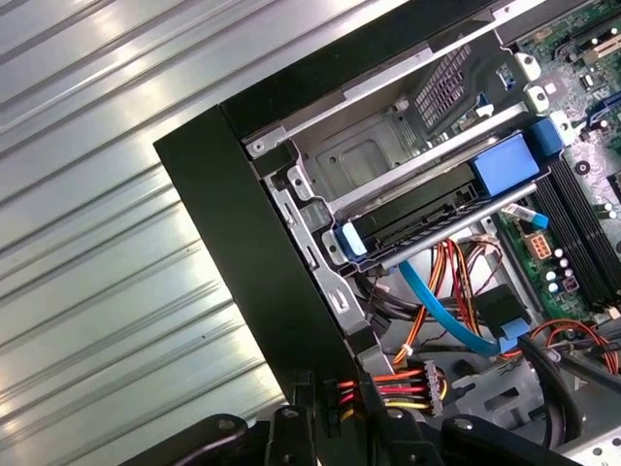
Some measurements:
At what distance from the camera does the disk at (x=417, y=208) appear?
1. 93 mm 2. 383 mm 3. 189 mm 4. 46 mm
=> 3. 189 mm
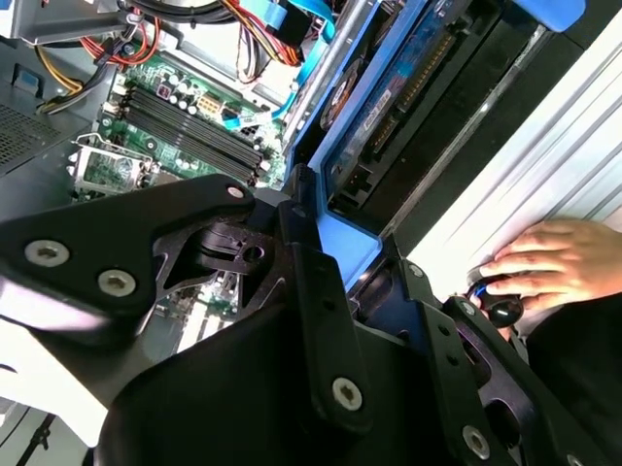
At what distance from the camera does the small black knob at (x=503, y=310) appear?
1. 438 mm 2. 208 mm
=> 1. 438 mm
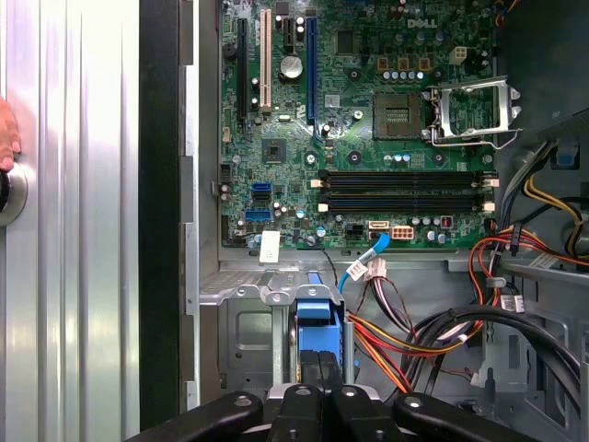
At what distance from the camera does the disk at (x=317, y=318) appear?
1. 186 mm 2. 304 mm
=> 1. 186 mm
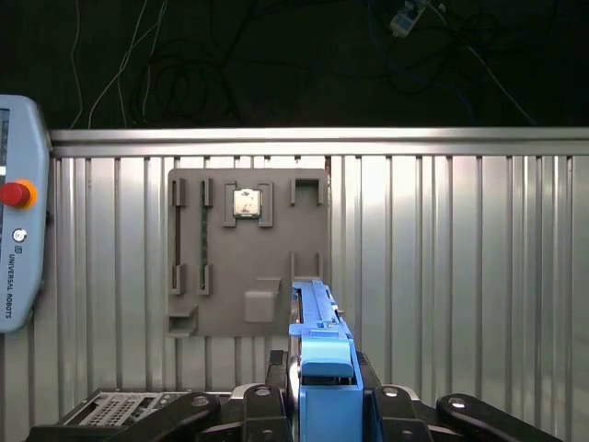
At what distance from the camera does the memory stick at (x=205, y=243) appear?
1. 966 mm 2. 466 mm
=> 2. 466 mm
